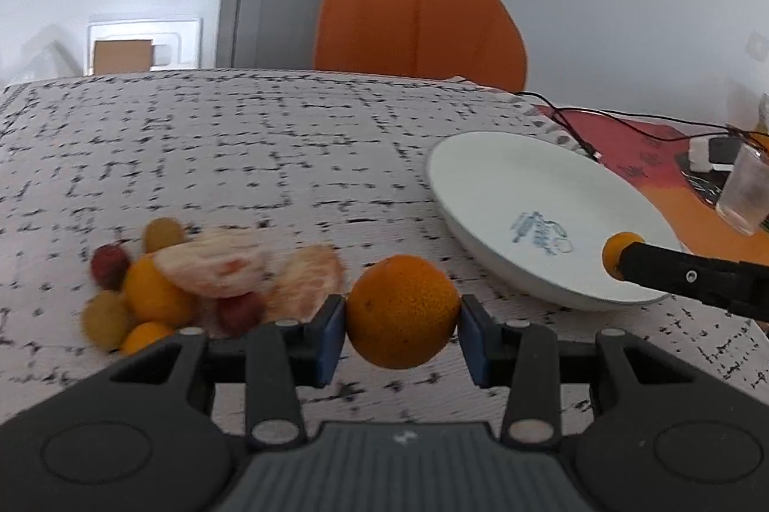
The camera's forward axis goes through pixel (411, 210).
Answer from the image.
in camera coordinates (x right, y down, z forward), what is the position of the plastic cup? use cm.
44.6, -2.5, 41.7

